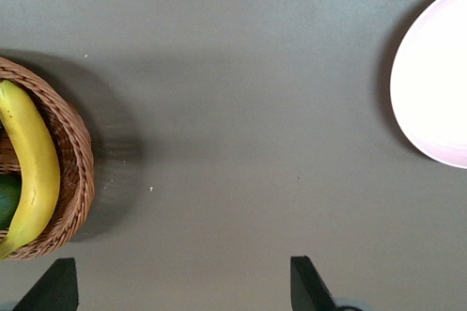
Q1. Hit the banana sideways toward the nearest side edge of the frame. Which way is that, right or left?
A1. left

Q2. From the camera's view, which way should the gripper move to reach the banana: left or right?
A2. left

